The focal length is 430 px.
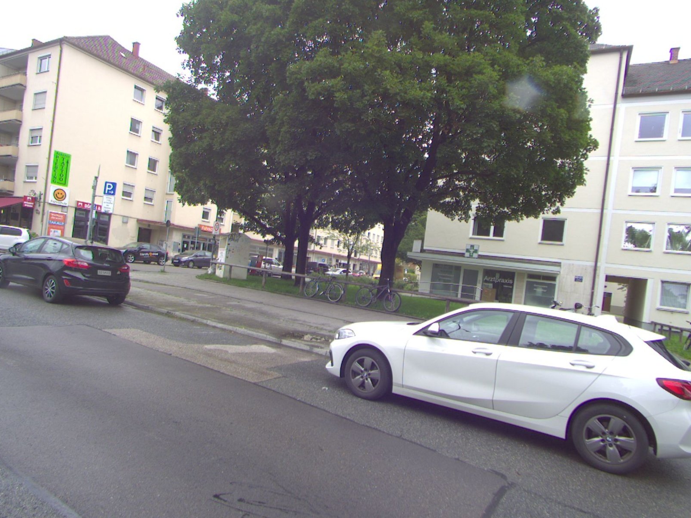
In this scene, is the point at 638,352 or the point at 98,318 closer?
the point at 638,352

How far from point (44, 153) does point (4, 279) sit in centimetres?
2702

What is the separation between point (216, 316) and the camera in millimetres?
10178

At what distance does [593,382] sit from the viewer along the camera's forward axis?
423cm

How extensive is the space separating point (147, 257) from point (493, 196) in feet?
76.8

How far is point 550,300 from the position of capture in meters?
25.5

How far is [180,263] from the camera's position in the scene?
33.2 metres

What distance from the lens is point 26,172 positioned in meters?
33.3

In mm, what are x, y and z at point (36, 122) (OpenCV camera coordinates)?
(-23860, -10108, 32846)

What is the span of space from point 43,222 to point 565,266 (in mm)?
35941

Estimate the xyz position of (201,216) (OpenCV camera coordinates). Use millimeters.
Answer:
(-14159, -4058, 41961)

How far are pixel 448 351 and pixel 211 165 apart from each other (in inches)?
556

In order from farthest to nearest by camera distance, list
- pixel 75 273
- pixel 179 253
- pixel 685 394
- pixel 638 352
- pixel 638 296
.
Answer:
pixel 179 253 → pixel 638 296 → pixel 75 273 → pixel 638 352 → pixel 685 394

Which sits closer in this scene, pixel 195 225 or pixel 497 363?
pixel 497 363

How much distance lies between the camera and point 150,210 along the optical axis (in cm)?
3894

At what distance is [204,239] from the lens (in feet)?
140

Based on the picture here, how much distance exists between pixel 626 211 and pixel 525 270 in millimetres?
6018

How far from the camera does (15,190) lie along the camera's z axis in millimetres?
33768

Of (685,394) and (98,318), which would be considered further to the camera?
(98,318)

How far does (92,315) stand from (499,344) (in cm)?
773

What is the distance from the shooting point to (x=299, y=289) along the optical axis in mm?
19238

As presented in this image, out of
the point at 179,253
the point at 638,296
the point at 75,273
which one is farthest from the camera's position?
the point at 179,253

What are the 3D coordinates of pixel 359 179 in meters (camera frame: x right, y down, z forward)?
(0.46, -2.49, 13.94)
